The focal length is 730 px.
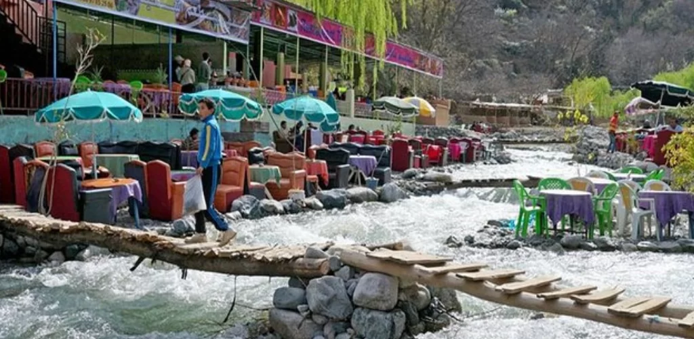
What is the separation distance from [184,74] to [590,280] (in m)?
13.2

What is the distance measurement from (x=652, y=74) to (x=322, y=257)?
71.1 meters

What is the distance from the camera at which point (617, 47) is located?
238ft

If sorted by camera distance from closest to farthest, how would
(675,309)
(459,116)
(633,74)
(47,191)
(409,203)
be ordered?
(675,309)
(47,191)
(409,203)
(459,116)
(633,74)

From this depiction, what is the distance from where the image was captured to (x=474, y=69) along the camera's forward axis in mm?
65312

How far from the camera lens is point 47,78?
1486cm

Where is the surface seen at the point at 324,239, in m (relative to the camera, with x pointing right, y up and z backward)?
(-0.32, -0.97, -10.08)

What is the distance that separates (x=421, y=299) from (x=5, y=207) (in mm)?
5796

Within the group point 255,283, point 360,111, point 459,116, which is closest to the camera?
point 255,283

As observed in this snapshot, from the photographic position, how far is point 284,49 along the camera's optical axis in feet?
92.0

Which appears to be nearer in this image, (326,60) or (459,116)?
(326,60)

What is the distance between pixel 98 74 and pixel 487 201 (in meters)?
8.81

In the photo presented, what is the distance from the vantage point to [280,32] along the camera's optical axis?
23.0 meters

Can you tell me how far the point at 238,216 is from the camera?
11.1 m

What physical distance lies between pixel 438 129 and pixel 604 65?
40.9 m

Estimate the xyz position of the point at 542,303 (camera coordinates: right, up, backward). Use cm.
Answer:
(133, -91, -493)

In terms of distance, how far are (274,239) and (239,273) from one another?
3.63 m

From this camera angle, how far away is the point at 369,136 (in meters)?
22.2

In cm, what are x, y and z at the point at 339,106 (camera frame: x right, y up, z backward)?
(-27, 236, -2703)

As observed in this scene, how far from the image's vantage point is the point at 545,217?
990 centimetres

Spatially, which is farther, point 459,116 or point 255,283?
point 459,116

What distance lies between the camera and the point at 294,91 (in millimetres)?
23438
